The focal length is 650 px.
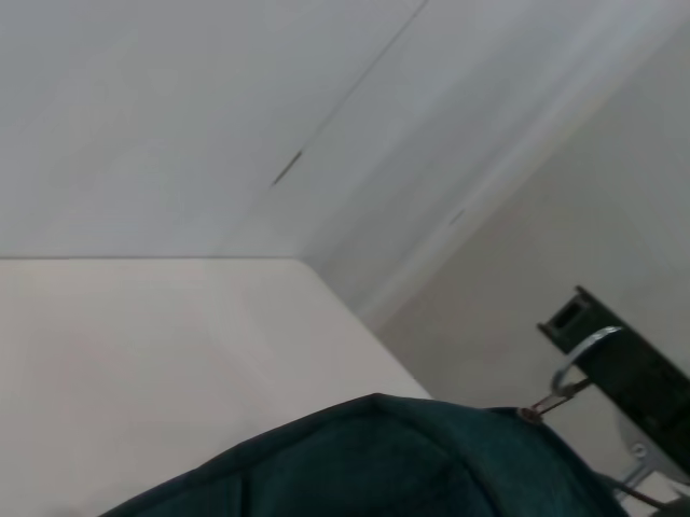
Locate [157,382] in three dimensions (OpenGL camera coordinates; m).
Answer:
(-0.128, -0.087, -0.470)

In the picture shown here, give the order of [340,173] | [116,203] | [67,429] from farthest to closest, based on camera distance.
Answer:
[340,173] > [116,203] > [67,429]

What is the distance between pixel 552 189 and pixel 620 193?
0.15 meters

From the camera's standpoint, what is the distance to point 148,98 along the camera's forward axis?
1.359 feet

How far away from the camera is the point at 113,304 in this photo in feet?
1.66

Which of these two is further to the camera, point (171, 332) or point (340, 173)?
point (340, 173)

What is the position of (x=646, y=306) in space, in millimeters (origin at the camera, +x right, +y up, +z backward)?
(715, -104, -1537)

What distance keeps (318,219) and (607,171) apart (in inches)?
38.70

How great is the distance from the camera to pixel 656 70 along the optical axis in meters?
1.45

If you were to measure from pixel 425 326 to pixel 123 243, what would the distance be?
1.20m

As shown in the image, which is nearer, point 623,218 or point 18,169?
point 18,169

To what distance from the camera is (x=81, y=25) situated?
13.32 inches

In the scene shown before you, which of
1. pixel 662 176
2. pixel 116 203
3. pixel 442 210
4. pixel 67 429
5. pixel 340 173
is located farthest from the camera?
pixel 662 176

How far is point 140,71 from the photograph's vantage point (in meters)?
0.39

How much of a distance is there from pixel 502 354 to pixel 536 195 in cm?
39.6

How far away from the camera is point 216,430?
0.47m

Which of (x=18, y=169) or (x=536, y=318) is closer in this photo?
(x=18, y=169)

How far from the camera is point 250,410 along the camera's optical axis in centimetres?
52.3

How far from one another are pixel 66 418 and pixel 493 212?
50.42 inches

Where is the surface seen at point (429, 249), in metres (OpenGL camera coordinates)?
(0.187, 0.025, -1.338)

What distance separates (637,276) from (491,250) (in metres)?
0.33

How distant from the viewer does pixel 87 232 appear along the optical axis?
486 mm

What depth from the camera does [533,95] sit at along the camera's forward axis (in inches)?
39.09
